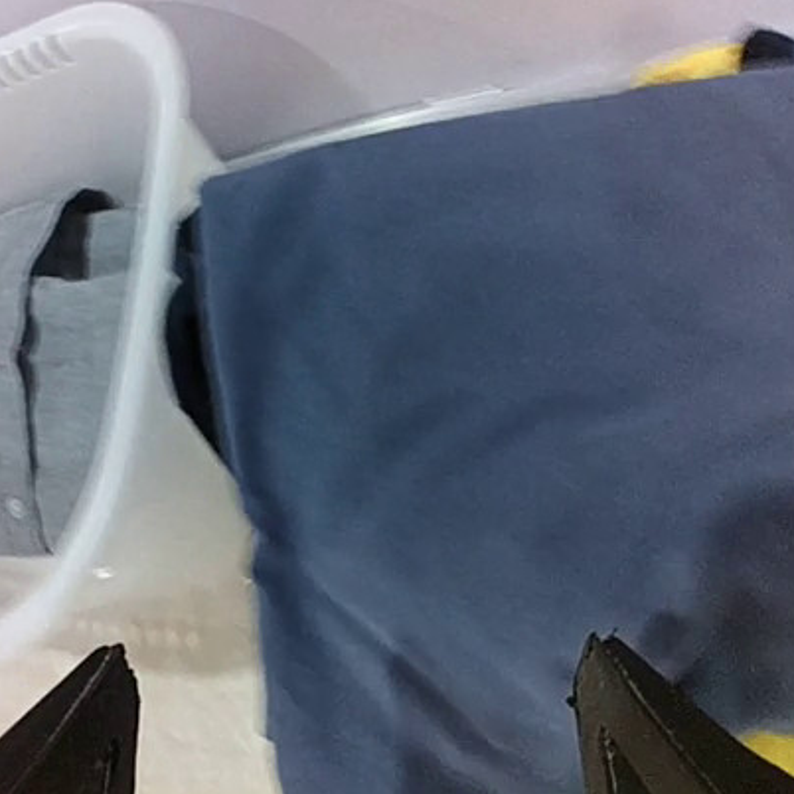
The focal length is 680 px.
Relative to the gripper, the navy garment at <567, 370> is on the right.
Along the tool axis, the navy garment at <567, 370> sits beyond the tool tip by 9.5 centimeters.
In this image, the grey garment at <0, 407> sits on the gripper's left.
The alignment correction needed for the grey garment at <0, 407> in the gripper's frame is 18.6 centimeters left and 8.4 centimeters down.
